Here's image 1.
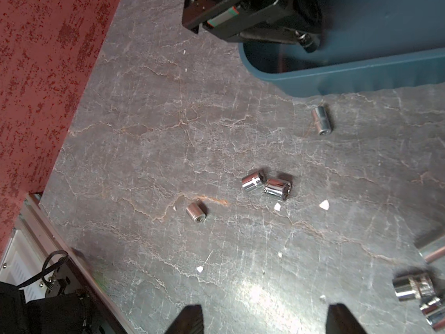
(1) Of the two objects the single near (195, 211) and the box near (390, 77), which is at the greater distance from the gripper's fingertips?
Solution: single
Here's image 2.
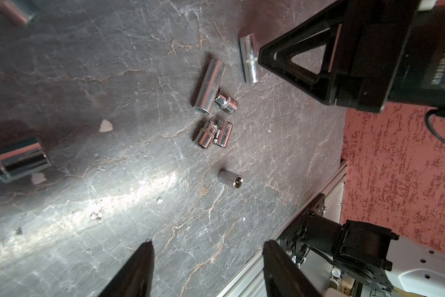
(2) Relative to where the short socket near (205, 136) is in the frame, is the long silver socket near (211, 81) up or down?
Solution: up
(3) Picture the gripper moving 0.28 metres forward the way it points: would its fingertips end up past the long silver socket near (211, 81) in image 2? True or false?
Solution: true
